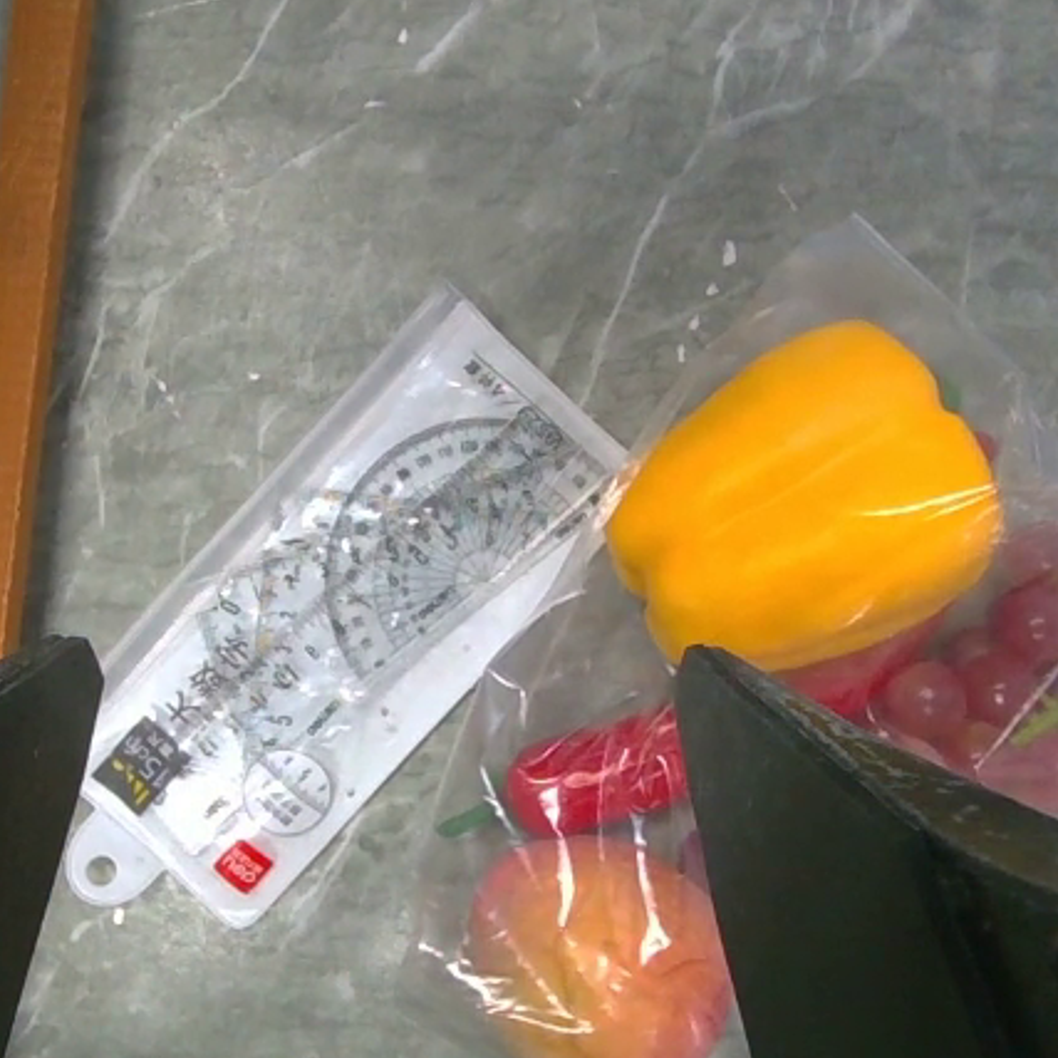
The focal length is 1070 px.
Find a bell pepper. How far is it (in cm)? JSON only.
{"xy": [804, 519], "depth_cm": 22.7}
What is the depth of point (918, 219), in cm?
29.3
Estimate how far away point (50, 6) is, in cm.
28.3
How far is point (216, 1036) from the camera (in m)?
0.30
